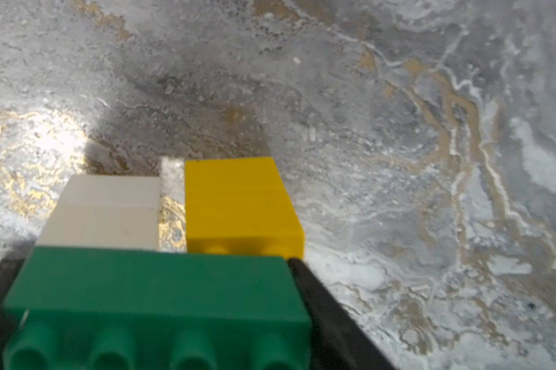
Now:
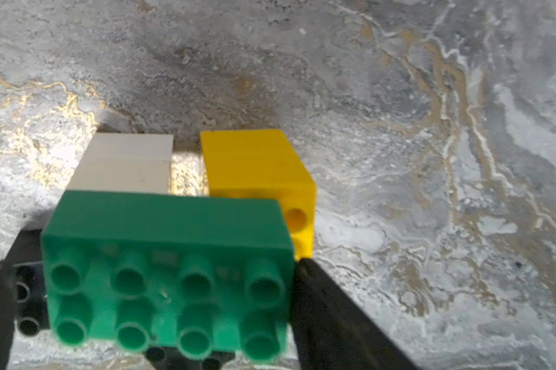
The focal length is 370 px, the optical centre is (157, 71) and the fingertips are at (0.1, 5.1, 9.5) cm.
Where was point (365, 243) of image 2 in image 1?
[363, 280]
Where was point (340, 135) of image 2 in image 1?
[337, 170]
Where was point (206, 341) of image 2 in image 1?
out of view
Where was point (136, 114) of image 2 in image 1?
[117, 146]
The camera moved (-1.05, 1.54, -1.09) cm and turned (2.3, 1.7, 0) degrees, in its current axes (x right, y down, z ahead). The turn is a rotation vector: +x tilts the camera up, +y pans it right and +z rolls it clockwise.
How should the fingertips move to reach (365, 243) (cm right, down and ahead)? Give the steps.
Same point in image 1: (363, 280)
Lens distortion: small
Without the rotation = (363, 280) rotated by (-2.3, -1.7, 0) degrees = (354, 296)
Parallax in y = 296 - 243 = 53 px
Pixels from centre = 296 - 71 = 225 px
Depth = (focal length * move down - pixels from centre * move ahead) / parallax = (370 * 1.54 - 225 * (-1.09)) / 53 = (569.8 - (-245.25)) / 53 = 815.05 / 53 = 15.4 cm
Right of the camera: about 8.7 cm
Down from the camera: about 6.7 cm
Offset = (right, down, depth) - fingertips = (8.7, 6.7, 15.4) - (0.1, 5.1, 9.5) = (8.6, 1.6, 5.9) cm
Would closing now pinch that exact spot? no
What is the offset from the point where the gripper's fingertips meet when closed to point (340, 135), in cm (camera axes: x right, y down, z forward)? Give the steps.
Same point in image 1: (337, 170)
Lens distortion: small
Without the rotation = (337, 170) rotated by (-2.3, -1.7, 0) degrees = (326, 185)
Parallax in y = 185 - 135 = 50 px
Pixels from centre = 185 - 71 = 114 px
Depth = (focal length * move down - pixels from centre * move ahead) / parallax = (370 * 1.54 - 114 * (-1.09)) / 50 = (569.8 - (-124.26)) / 50 = 694.06 / 50 = 13.9 cm
Right of the camera = (x - centre x) * depth / focal length = (340 - 157) * 13.9 / 370 = 6.9 cm
Down from the camera = (y - centre y) * depth / focal length = (135 - 71) * 13.9 / 370 = 2.4 cm
Offset = (right, down, depth) - fingertips = (6.9, 2.4, 13.9) - (0.1, 5.1, 9.5) = (6.8, -2.7, 4.4) cm
Would closing now pinch that exact spot? no
